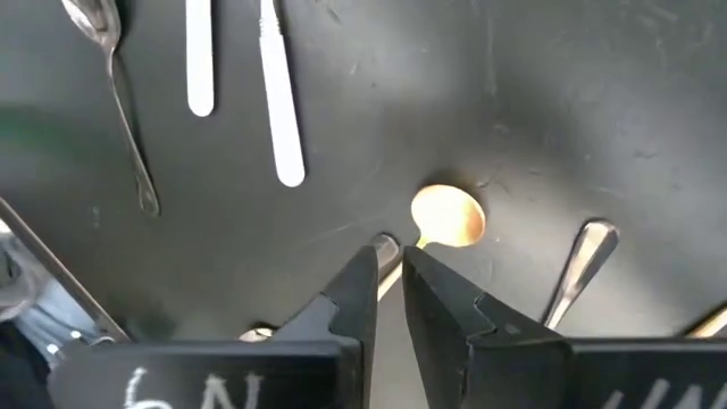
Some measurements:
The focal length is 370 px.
Operator: In a pixel editor, which arrow, right or left, would you hold to drag a marker placed on the shiny grey spoon seen at (94, 18) over to the gold spoon seen at (448, 214)?
Robot: right
Operator: Sweeping right in the camera image, does the gripper travel away from or toward the shiny grey spoon seen at (94, 18)?
Robot: away from
